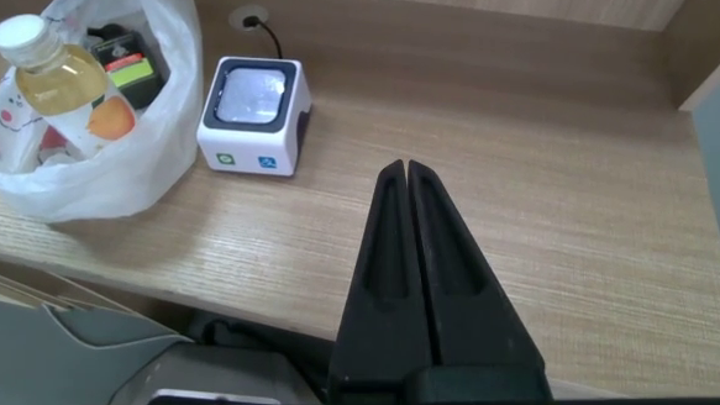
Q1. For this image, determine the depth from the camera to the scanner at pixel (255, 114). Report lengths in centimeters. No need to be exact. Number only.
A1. 43

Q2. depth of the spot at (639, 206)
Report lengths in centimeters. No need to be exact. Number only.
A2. 44

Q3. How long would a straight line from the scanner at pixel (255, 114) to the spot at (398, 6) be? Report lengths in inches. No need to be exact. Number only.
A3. 13

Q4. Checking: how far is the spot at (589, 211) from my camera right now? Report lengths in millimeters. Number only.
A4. 435

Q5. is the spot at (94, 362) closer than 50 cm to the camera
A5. No.

